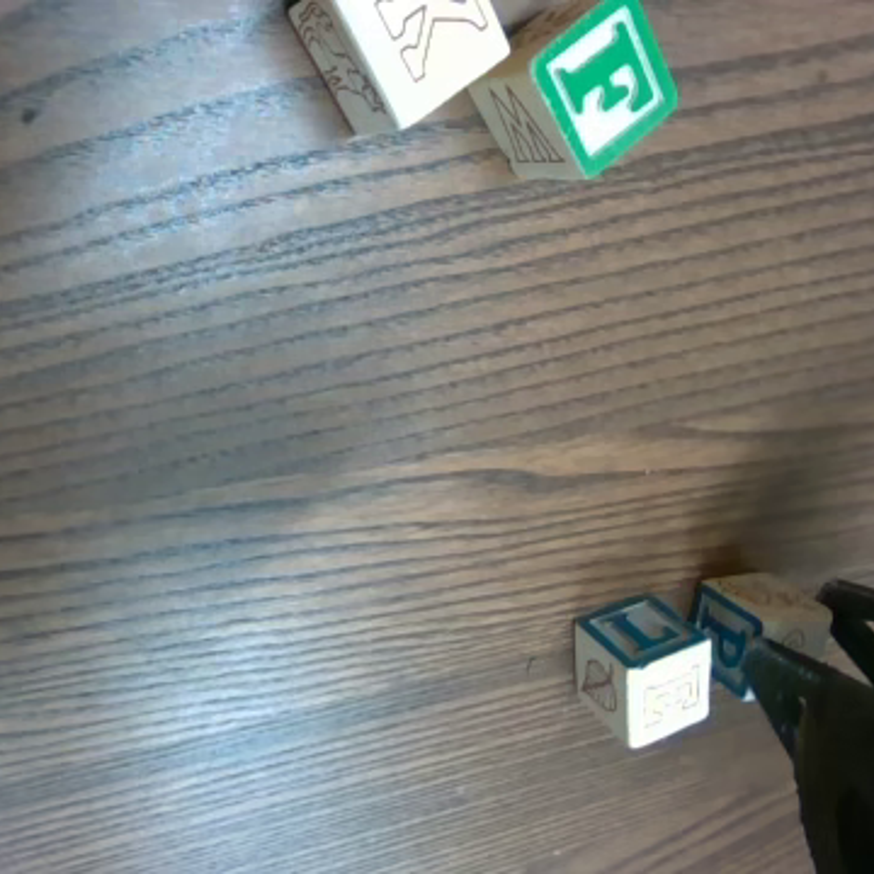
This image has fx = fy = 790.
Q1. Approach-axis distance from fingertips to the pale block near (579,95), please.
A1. approx. 11 cm

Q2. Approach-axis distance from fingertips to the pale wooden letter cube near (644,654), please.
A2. approx. 11 cm

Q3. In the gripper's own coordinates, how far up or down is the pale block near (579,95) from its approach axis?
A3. up by 6 cm

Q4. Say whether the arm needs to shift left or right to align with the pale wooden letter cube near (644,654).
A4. right

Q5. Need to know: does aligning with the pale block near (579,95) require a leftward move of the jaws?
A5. no

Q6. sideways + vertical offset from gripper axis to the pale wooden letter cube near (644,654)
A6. right by 8 cm, then down by 9 cm

